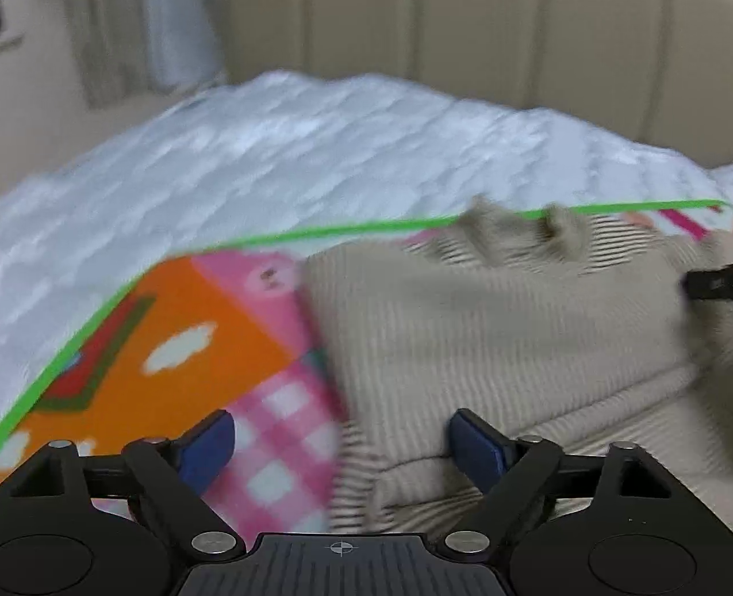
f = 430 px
### quick q: the spot at (508, 518) under 5 centimetres from the cam?
No.

### What's the distance to the spot at (65, 79) from the camera position, in centimetres?
98.7

### what is distance of the spot at (191, 559) to the camera
Give it in centimetres.
5.4

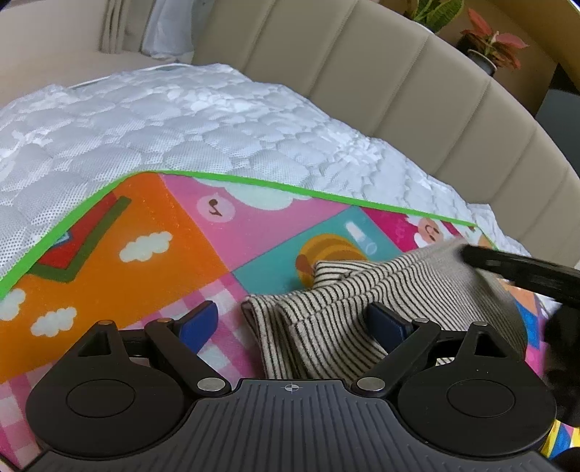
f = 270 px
### quick q: the spot at (366, 171) under 26 centimetres from the cam?
No.

### What's the distance to the spot at (384, 43) from the camera position, in centimetres?
47.1

### what is distance of the spot at (237, 206) to the camera
Give it in centimetres.
22.1

